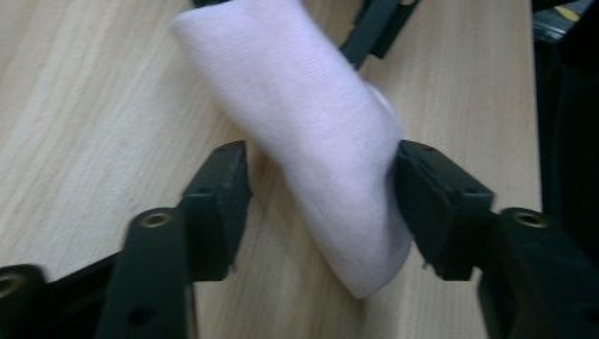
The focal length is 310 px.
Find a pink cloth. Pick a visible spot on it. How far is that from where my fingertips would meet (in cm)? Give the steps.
Where the fingertips would meet: pixel (326, 175), depth ≈ 11.2 cm
Pink cloth: pixel (318, 119), depth ≈ 8.8 cm
Forward = object depth - fingertip depth = 8.8 - 11.2 = -2.4 cm
Right of the fingertips ≈ -0.4 cm
Down from the fingertips ≈ -1.6 cm
Straight-line distance = √(forward² + right² + down²) = √((-2.4)² + (-0.4)² + (-1.6)²) = 2.9 cm
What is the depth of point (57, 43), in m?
0.115
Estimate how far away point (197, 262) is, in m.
0.072
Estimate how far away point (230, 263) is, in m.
0.074
